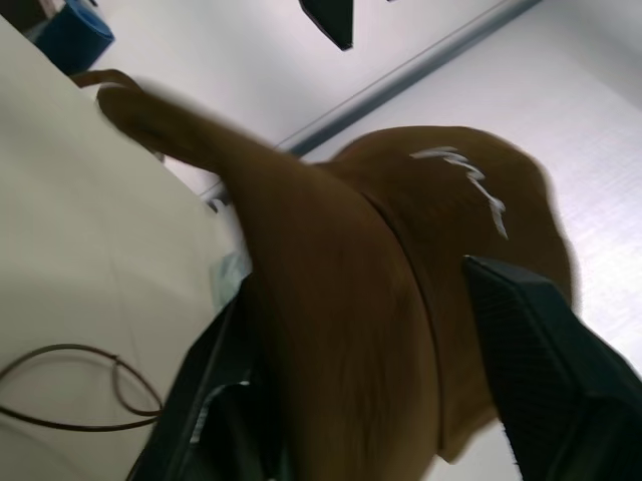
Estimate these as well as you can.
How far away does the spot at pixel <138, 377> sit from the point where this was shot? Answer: 33.3 centimeters
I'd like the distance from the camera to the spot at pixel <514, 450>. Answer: 7.5 centimeters
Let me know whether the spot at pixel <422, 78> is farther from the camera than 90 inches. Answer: nope
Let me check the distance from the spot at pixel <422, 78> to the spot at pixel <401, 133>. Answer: 84.6 centimeters
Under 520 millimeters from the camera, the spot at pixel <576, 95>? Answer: nope
